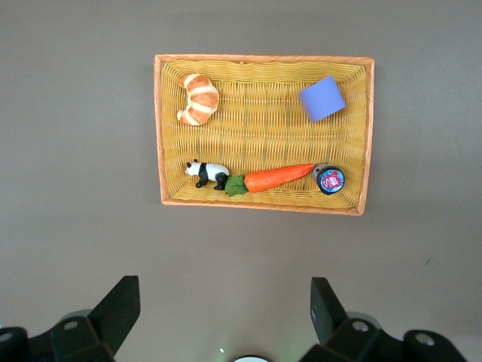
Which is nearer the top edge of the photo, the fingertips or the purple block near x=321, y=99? the purple block near x=321, y=99
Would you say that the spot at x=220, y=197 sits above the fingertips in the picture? yes
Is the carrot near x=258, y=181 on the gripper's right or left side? right
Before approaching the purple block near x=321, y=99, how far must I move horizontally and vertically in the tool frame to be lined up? 15.0cm to the right; 18.1cm up
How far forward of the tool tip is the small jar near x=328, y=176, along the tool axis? roughly 36.1cm
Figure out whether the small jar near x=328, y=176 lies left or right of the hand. right
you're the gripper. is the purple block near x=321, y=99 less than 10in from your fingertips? no
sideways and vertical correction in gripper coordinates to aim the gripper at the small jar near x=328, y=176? 16.2cm to the right; 4.4cm up
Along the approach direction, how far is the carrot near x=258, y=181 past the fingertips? roughly 42.9cm
